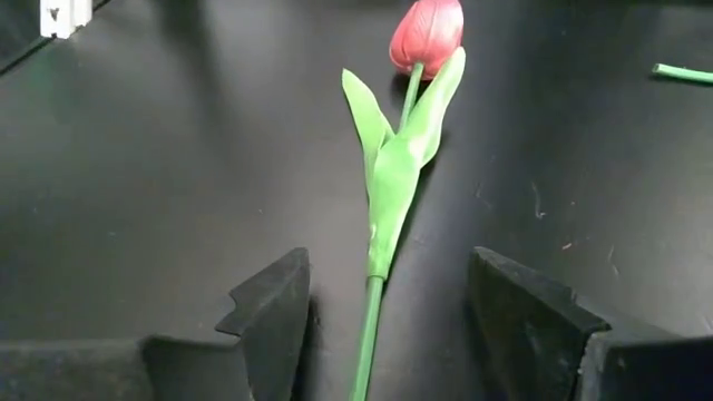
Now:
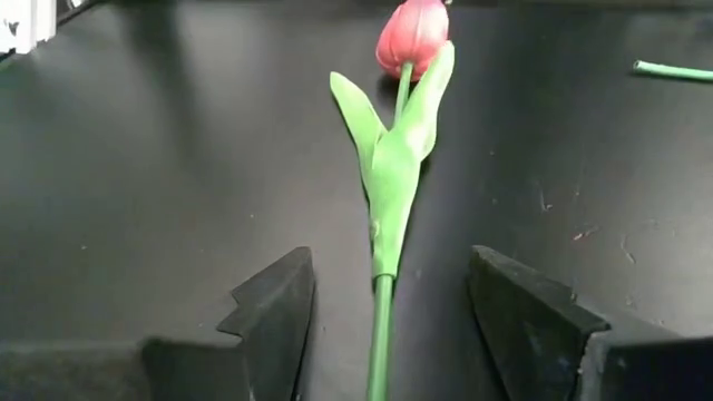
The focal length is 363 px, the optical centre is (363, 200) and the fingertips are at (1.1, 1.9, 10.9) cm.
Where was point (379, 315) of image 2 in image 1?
[367, 316]
